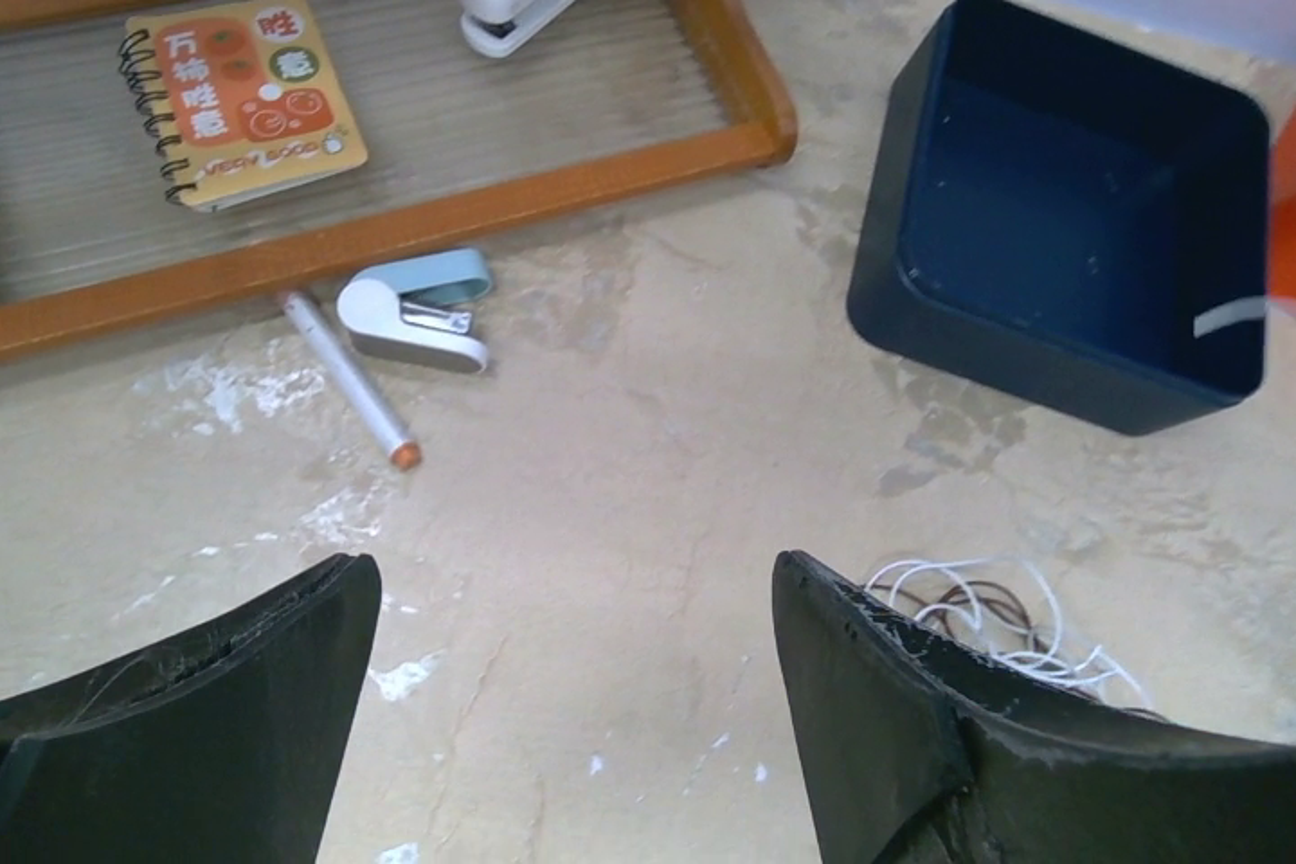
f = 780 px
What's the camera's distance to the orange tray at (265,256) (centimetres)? 32.4 centimeters
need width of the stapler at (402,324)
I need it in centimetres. 5.9 centimeters
